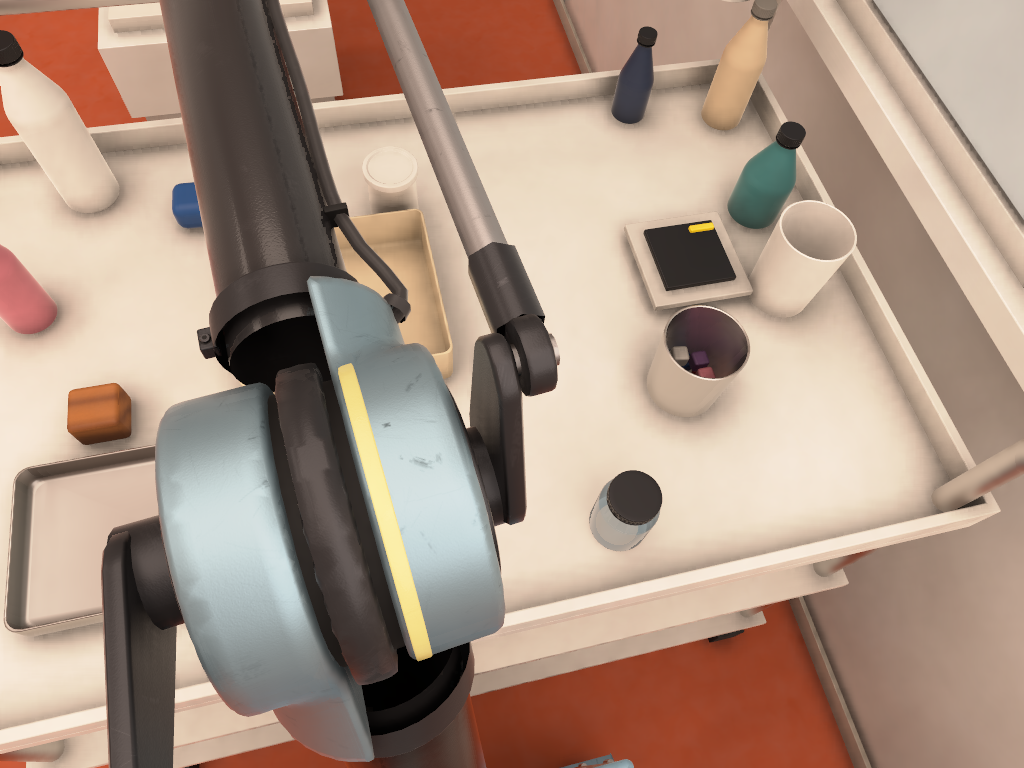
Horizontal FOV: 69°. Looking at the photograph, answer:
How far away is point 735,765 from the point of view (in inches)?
54.71

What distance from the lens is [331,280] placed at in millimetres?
286

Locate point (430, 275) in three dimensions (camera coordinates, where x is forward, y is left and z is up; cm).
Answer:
(87.8, 9.7, 12.9)

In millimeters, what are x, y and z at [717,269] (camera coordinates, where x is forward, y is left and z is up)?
(895, -248, 138)

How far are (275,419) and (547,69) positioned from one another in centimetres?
221.4

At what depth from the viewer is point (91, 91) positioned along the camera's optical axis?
2068 millimetres

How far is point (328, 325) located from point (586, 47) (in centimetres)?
217.7

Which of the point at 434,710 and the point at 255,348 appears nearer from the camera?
the point at 434,710

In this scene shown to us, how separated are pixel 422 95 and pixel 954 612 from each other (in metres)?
1.140

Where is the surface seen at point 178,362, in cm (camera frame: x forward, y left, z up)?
(82.1, 37.0, 2.4)

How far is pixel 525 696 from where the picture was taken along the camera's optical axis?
1420 mm

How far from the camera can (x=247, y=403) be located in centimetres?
24.7

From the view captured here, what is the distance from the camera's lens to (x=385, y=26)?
30.2 cm

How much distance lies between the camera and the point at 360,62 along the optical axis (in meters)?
2.193

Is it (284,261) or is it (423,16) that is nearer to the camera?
(284,261)

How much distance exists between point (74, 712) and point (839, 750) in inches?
52.62

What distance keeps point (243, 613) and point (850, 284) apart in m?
0.890

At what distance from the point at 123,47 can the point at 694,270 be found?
3.949ft

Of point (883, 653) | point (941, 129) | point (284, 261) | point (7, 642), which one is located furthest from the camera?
point (883, 653)

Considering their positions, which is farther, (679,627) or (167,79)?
(167,79)

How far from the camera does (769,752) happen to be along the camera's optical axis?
1.404m

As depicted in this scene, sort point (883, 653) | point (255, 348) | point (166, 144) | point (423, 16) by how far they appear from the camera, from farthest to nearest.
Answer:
point (423, 16) > point (883, 653) > point (166, 144) > point (255, 348)

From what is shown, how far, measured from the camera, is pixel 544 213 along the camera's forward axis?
95.5 centimetres
